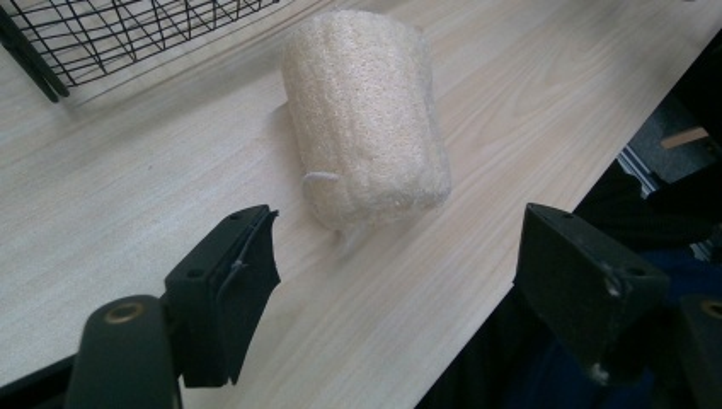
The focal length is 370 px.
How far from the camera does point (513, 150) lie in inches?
9.12

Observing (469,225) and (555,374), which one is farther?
(555,374)

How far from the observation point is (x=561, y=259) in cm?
8.2

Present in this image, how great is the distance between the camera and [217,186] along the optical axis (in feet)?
0.56

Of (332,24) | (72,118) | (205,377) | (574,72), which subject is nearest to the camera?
(205,377)

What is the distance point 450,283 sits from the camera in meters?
0.20

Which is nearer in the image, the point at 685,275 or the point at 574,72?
the point at 574,72

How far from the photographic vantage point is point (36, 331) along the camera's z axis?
137mm

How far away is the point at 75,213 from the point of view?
14.9 centimetres

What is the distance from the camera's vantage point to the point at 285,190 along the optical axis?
18.0cm

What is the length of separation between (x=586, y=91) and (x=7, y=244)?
0.34m

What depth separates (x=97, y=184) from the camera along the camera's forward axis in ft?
0.51

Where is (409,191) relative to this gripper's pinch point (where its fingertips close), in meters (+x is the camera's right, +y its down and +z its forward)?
(0.008, -0.012, 0.021)

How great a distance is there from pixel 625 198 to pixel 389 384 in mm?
279

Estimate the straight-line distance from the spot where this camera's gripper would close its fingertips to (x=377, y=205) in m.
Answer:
0.03

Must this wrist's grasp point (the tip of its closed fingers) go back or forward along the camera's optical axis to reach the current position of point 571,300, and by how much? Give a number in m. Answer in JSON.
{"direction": "back", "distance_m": 0.035}

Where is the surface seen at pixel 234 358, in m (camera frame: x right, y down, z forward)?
(-0.026, 0.031, 0.074)

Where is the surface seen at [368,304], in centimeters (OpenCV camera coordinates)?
(0.4, 4.8, 17.9)

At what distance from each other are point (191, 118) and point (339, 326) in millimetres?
120

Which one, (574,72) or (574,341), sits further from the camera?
(574,72)

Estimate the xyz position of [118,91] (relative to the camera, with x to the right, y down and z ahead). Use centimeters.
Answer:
(-11.0, -5.1, 16.6)

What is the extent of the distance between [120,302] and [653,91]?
374 mm

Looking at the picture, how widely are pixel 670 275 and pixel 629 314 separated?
29.6 centimetres

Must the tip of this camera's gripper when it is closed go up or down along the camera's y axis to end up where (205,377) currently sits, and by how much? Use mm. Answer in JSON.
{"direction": "down", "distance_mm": 25}

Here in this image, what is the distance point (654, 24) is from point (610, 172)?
132 millimetres

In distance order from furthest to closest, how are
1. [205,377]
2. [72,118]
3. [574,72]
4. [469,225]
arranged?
[574,72] → [469,225] → [72,118] → [205,377]

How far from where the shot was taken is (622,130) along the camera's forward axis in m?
0.27
